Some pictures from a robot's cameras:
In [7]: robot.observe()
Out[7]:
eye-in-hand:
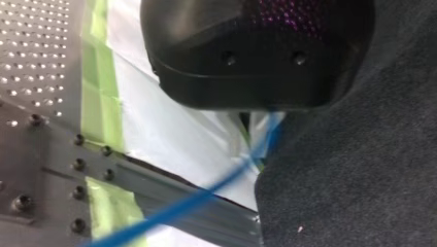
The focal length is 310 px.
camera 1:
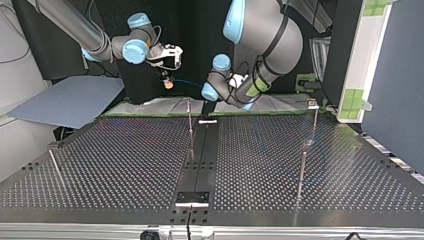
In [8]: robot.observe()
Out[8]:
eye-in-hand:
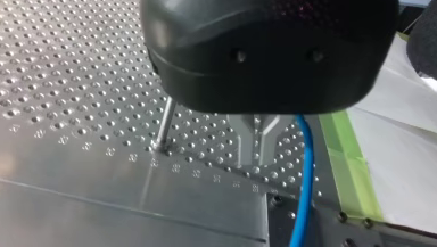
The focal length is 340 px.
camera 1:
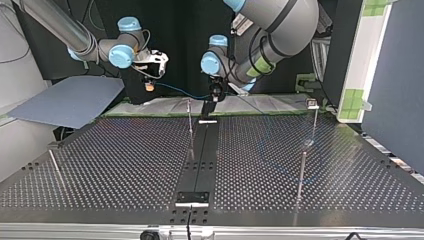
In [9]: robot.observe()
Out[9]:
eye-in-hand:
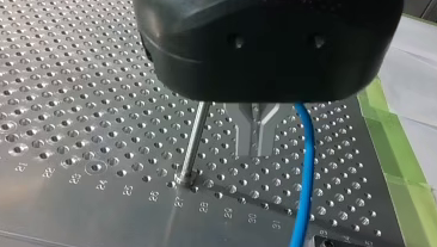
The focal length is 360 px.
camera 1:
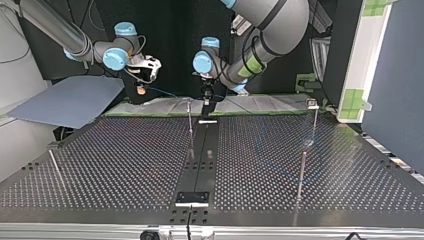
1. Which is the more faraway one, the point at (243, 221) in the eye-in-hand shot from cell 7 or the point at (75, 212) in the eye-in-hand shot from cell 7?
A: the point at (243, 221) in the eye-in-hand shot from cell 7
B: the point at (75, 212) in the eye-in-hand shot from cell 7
A
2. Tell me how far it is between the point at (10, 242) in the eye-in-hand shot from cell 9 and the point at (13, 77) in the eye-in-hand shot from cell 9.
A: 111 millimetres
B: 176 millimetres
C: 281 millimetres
B
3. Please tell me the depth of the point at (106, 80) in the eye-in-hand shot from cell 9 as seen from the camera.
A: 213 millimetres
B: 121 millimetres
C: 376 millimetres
C
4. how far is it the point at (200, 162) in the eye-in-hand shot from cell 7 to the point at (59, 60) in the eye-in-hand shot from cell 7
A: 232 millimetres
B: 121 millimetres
A
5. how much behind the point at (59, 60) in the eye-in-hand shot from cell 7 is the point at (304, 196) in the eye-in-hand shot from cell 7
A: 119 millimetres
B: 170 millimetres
B
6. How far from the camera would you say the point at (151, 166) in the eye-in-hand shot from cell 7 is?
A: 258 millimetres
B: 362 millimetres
B
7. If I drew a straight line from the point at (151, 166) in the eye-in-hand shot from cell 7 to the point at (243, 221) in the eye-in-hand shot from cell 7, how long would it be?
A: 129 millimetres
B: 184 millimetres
B
